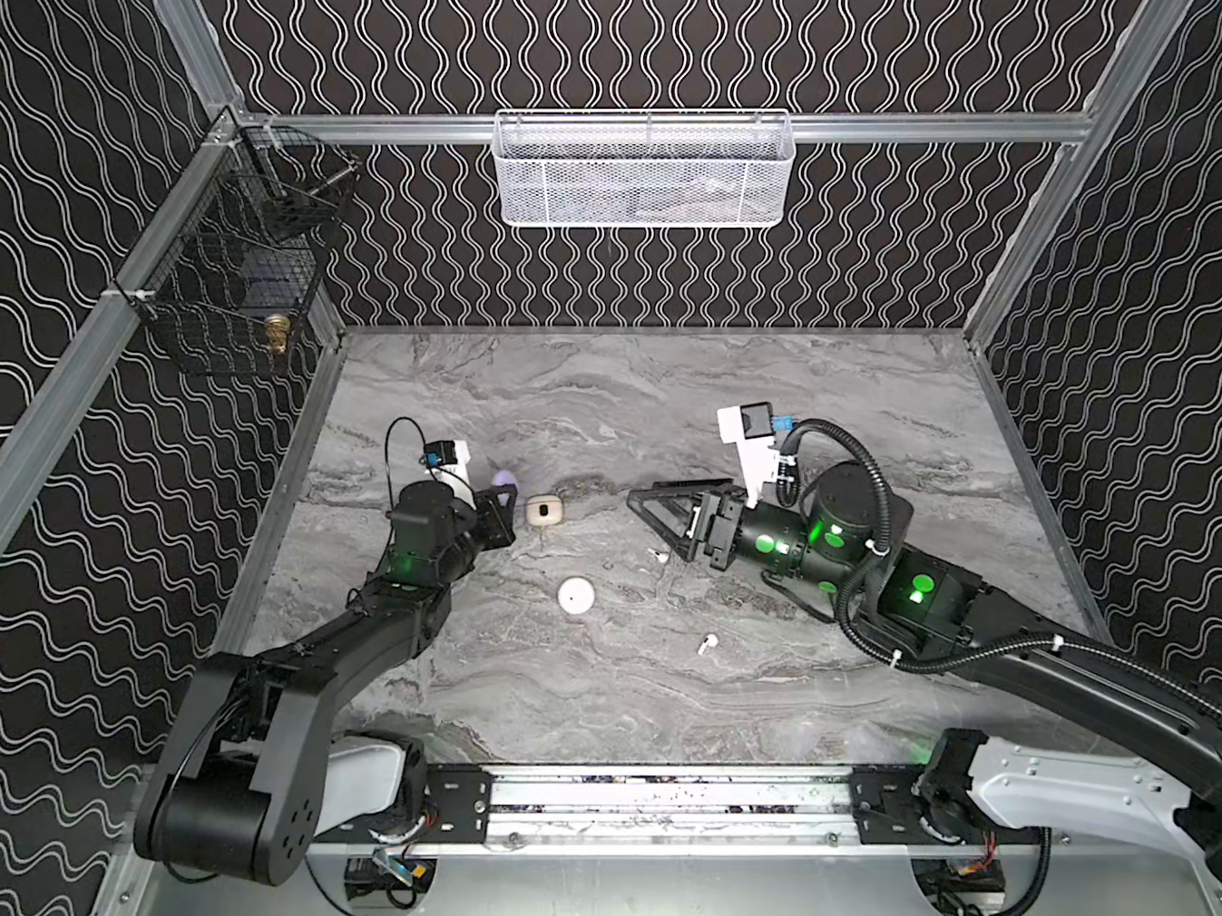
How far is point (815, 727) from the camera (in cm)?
81.8
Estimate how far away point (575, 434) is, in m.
1.093
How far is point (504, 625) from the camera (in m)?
0.894
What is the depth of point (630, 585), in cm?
93.1
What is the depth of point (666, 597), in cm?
92.0
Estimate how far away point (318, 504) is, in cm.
100.8
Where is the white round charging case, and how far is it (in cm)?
(575, 595), 90.1 cm
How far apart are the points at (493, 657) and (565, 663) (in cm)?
9.5
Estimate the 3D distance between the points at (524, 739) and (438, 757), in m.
0.102
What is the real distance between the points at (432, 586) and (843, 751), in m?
0.518
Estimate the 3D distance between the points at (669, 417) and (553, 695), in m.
0.465
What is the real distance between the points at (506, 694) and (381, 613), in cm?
29.8
